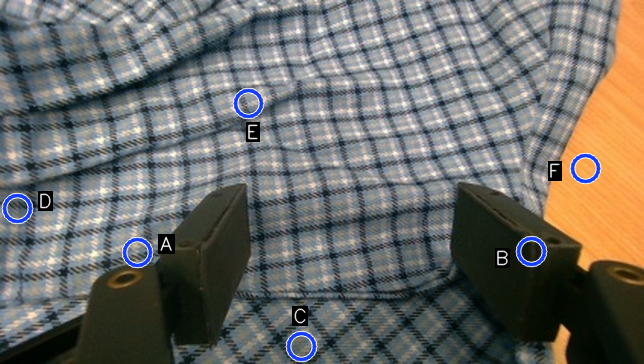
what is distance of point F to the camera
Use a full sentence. Seen from the camera, point F lies at a depth of 0.135 m.
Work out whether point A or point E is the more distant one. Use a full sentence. Of point A and point E, the one farther from the camera is point E.
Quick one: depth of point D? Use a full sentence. The image puts point D at a depth of 0.125 m.
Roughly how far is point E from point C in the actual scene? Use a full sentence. Point C lies at a distance from point E of about 0.103 m.
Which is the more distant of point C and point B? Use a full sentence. For point C versus point B, the deeper object is point C.
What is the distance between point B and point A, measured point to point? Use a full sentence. The segment joining point B and point A has a length of 0.126 m.
